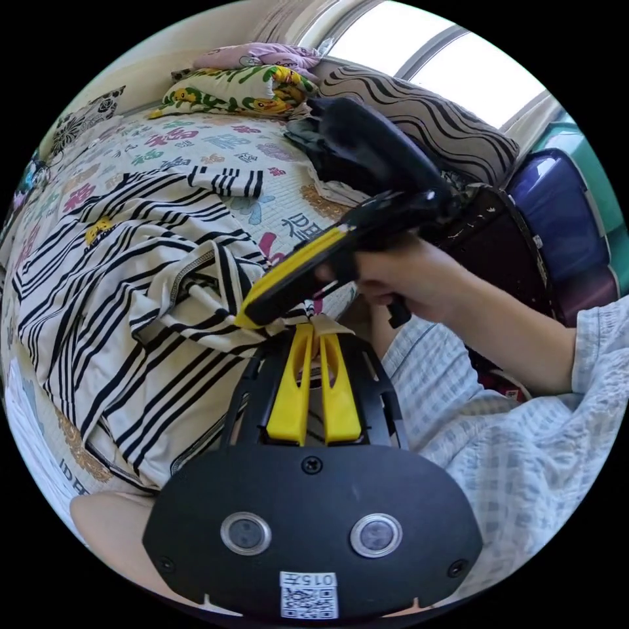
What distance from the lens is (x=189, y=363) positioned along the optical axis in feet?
0.515

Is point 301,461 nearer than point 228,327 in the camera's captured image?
Yes

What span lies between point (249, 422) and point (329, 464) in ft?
0.112

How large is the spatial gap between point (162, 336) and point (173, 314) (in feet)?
0.084

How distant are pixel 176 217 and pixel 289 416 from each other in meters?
0.272

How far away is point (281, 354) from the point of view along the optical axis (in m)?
0.095

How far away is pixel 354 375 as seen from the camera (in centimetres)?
8.4

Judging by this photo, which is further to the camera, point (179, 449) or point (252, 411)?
point (179, 449)

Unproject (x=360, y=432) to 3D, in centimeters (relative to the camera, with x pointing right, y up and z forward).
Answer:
(1.6, -4.2, 6.1)

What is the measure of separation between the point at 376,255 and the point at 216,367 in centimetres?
17.4

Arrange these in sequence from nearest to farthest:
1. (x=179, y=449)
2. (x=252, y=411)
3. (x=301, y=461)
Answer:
(x=301, y=461) → (x=252, y=411) → (x=179, y=449)

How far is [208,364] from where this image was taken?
0.542ft

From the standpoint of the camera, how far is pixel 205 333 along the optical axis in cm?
15.8

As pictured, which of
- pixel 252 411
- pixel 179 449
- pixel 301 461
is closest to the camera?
pixel 301 461

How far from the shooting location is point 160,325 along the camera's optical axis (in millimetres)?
149

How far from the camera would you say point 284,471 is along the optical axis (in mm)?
44

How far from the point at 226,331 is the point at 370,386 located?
5.74 inches

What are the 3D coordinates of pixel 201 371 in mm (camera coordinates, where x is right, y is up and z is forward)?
(-115, -50, 160)

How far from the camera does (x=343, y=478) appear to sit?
4.2cm

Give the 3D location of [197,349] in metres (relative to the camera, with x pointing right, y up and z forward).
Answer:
(-0.121, -0.029, 0.164)

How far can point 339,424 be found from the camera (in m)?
0.063

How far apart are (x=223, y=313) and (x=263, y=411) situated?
12.7 cm

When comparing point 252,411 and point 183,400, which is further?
point 183,400
